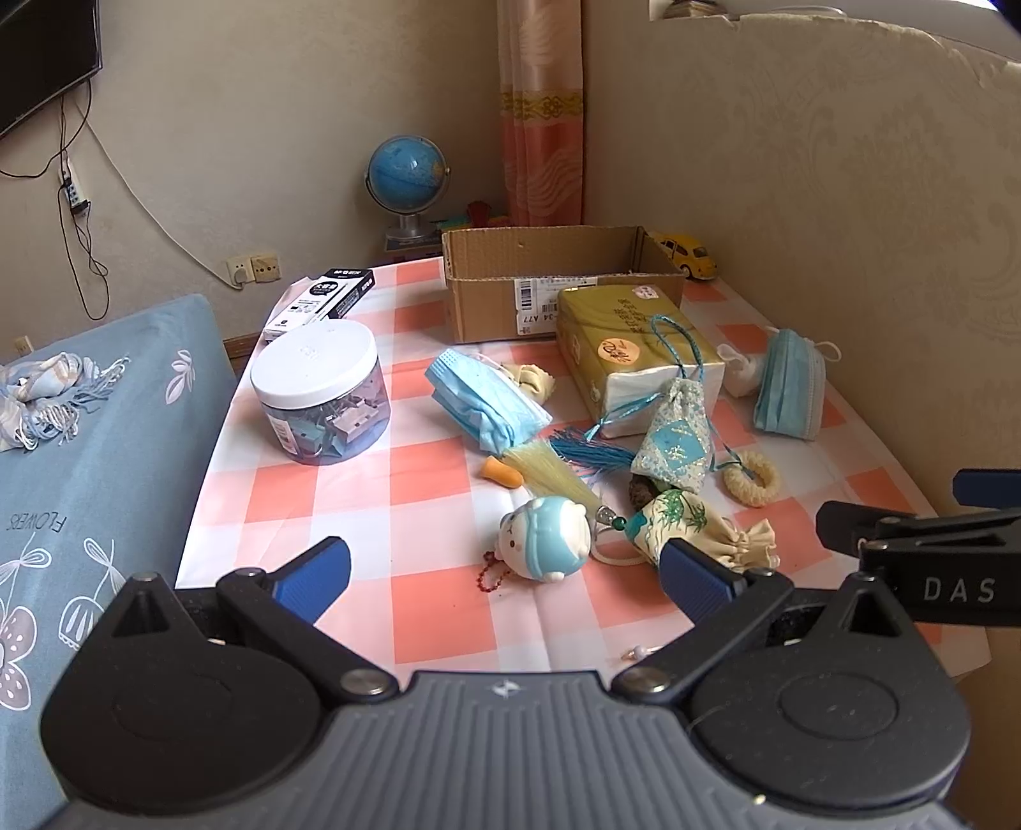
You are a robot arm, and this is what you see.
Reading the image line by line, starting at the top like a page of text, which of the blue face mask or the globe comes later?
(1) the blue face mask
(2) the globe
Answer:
(1) the blue face mask
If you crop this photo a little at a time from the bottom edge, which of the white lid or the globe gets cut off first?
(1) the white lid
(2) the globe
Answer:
(1) the white lid
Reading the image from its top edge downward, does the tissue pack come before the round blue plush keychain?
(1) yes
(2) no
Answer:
(1) yes
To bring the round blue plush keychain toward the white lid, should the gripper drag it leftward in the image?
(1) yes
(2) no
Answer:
(1) yes
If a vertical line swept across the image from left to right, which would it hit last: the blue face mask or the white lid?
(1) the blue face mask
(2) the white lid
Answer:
(1) the blue face mask
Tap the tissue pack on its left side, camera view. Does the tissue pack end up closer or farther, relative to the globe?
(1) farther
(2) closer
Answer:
(1) farther
